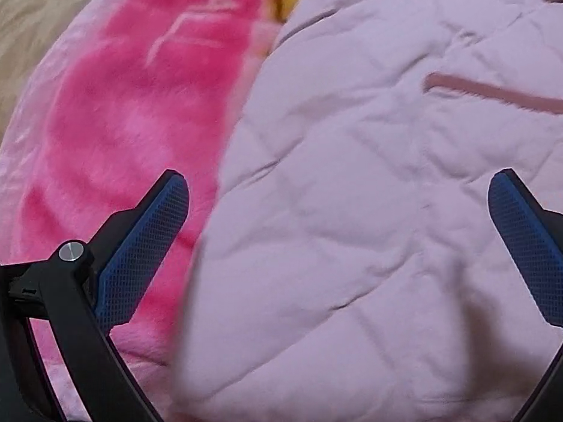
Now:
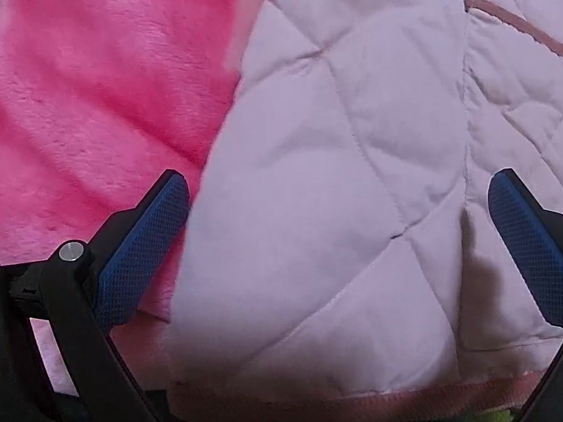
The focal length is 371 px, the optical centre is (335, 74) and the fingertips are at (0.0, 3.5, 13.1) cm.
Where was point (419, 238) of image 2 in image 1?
[364, 308]
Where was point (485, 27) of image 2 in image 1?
[445, 104]
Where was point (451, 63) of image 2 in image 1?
[400, 151]
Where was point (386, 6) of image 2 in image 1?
[337, 110]
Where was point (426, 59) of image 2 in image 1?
[374, 152]
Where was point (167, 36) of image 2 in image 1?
[171, 153]
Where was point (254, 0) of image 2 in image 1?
[234, 117]
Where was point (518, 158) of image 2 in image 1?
[474, 227]
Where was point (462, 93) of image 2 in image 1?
[417, 174]
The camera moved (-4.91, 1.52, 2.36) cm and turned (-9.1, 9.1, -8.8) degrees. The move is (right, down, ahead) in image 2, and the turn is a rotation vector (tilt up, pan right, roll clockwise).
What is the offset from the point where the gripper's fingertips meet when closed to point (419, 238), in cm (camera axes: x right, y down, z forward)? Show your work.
Match in image 1: (364, 308)
Lens distortion: noticeable, but triangulation still works here
Without the rotation = (364, 308) rotated by (9.1, -9.1, 8.8) degrees = (276, 231)
Shift in x = 276 − 419 = -143 px
Pixels from centre = 276 − 335 = -59 px
Depth = (focal length × move right − pixels from centre × move ahead) ÷ shift = (371 × (-4.91) − (-59) × 2.36) ÷ (-143) = (-1821.61 − (-139.24)) ÷ (-143) = -1682.37 ÷ (-143) = 11.8 cm
Right of the camera ≈ 2.9 cm
Down from the camera ≈ 5.7 cm
Offset = (right, down, depth) − fingertips = (2.9, 5.7, 11.8) − (0.0, 3.5, 13.1) = (2.9, 2.2, -1.3) cm
If I closed now, would that point be between the fingertips? maybe
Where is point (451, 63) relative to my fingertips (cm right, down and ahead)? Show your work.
Match in image 1: (400, 151)
Lens distortion: small
Without the rotation = (400, 151) rotated by (9.1, -9.1, 8.8) degrees = (332, 95)
Shift in x = 332 − 451 = -119 px
Pixels from centre = 332 − 335 = -3 px
Depth = (focal length × move right − pixels from centre × move ahead) ÷ shift = (371 × (-4.91) − (-3) × 2.36) ÷ (-119) = (-1821.61 − (-7.08)) ÷ (-119) = -1814.53 ÷ (-119) = 15.2 cm
Right of the camera ≈ 4.9 cm
Down from the camera ≈ -0.5 cm
Offset = (right, down, depth) − fingertips = (4.9, -0.5, 15.2) − (0.0, 3.5, 13.1) = (4.9, -4.0, 2.1) cm
If I closed now, would that point be between the fingertips? no
